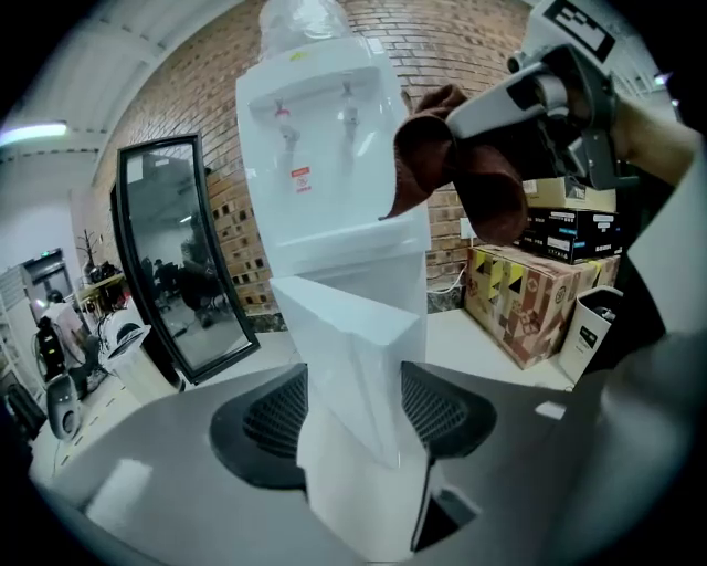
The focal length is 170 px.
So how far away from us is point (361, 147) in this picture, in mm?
241 mm
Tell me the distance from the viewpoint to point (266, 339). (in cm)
79.1 cm
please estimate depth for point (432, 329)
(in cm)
64.8 cm
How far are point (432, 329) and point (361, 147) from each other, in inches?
26.7 in
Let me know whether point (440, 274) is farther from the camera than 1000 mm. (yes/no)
No
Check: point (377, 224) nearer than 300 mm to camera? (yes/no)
Yes
